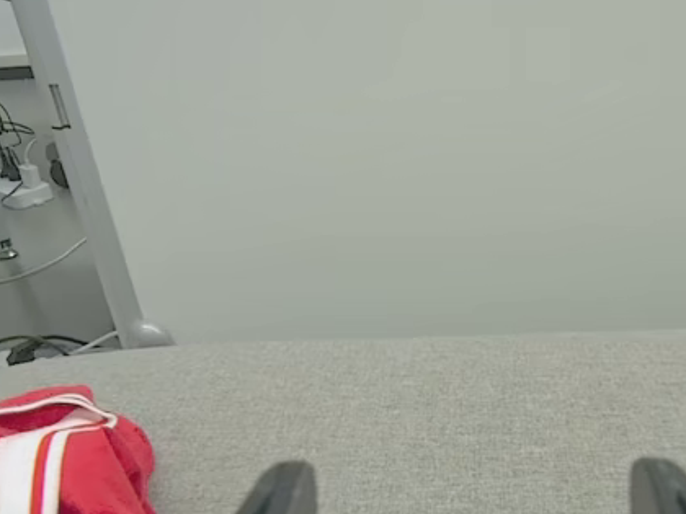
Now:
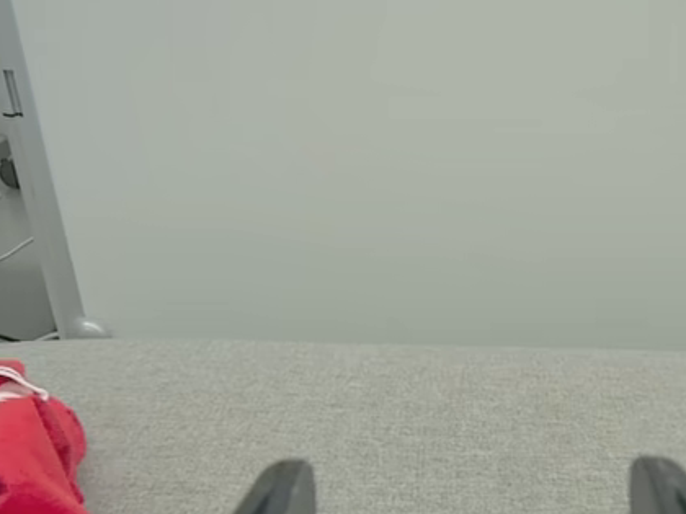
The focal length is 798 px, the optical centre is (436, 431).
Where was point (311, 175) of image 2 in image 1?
[353, 167]
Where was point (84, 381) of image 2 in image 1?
[147, 393]
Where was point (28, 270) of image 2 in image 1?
[85, 269]
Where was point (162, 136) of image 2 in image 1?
[205, 138]
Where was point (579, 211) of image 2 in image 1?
[625, 185]
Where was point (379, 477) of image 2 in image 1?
[437, 479]
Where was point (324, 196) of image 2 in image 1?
[367, 187]
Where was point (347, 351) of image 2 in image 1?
[398, 348]
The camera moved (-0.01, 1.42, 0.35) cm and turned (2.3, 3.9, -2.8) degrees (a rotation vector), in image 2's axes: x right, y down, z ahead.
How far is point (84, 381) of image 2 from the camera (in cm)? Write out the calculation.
In image 1: (147, 393)
Lens distortion: small
Corrected for the turn = (147, 393) rotated by (-2.3, -3.9, 2.8) degrees = (86, 409)
Parallax in y = 409 - 381 = 28 px
Pixels from centre = 409 - 431 = -22 px
Depth = (focal length * move down - pixels from centre * move ahead) / parallax = (798 * 1.42 - (-22) * 0.35) / 28 = (1133.16 - (-7.7)) / 28 = 1140.86 / 28 = 40.7 cm
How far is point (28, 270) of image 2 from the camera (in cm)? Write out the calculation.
In image 1: (85, 269)
Lens distortion: small
Corrected for the turn = (85, 269) rotated by (-2.3, -3.9, 2.8) degrees = (29, 279)
Parallax in y = 279 - 270 = 9 px, too small to triangulate
Depth by eye ≈ 143.7 cm
